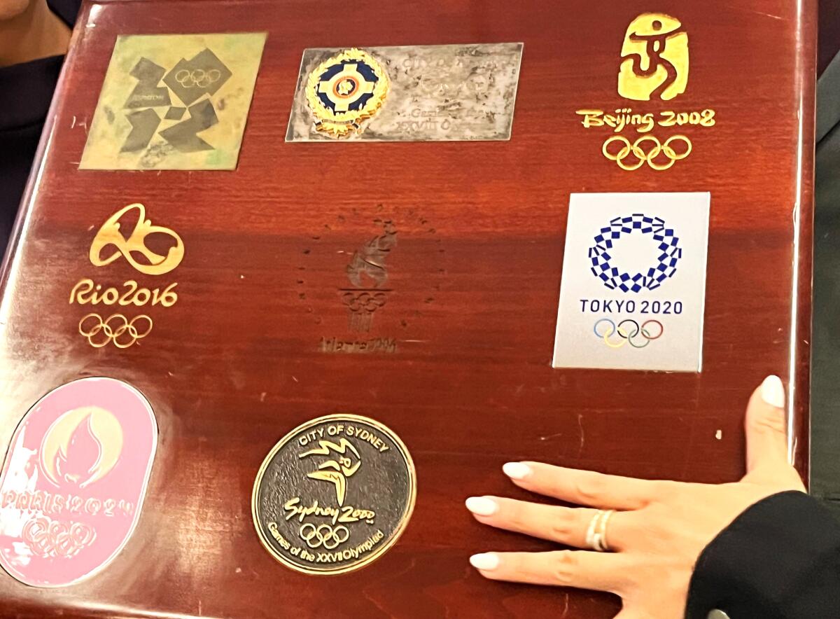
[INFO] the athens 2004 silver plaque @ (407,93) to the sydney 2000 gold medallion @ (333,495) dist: 197 millimetres
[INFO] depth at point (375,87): 624 millimetres
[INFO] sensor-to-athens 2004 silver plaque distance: 620 millimetres
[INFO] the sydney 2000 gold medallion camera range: 545 millimetres
